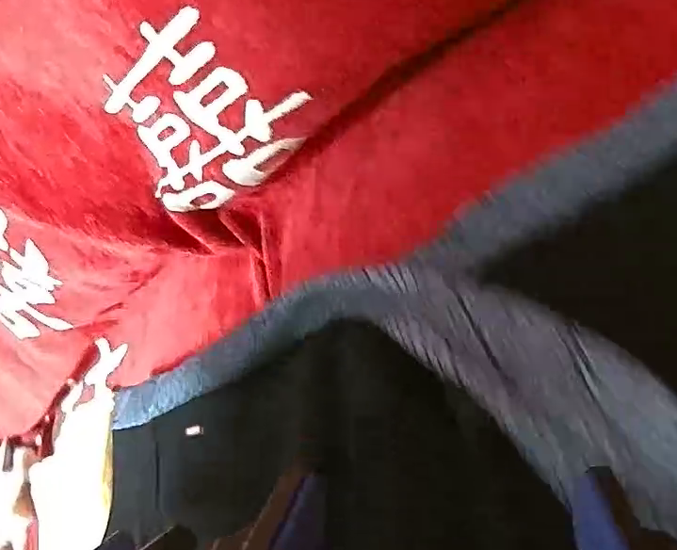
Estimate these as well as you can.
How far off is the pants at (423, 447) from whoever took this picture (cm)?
around 24 centimeters
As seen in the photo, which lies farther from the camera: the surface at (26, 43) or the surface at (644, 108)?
the surface at (26, 43)
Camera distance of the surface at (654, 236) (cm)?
around 18 centimeters
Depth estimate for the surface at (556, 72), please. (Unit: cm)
around 25 centimeters
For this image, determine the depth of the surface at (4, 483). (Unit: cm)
around 93 centimeters
